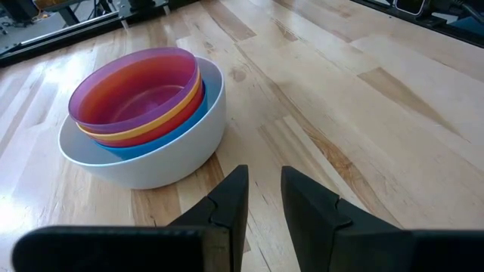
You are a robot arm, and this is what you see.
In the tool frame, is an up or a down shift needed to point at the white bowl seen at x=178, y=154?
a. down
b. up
a. down
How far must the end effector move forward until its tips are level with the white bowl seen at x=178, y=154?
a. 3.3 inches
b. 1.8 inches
a. 3.3 inches
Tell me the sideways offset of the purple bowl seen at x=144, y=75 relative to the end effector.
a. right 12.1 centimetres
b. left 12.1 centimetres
b. left 12.1 centimetres
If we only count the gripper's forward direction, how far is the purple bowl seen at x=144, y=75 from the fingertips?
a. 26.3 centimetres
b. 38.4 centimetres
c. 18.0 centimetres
c. 18.0 centimetres
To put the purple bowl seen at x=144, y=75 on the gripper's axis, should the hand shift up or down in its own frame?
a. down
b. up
b. up
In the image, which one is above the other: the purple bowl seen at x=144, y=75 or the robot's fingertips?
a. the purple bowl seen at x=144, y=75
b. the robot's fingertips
a. the purple bowl seen at x=144, y=75
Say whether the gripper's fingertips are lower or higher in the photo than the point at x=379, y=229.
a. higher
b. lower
a. higher
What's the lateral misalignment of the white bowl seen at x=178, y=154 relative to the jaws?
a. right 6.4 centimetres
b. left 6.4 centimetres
b. left 6.4 centimetres
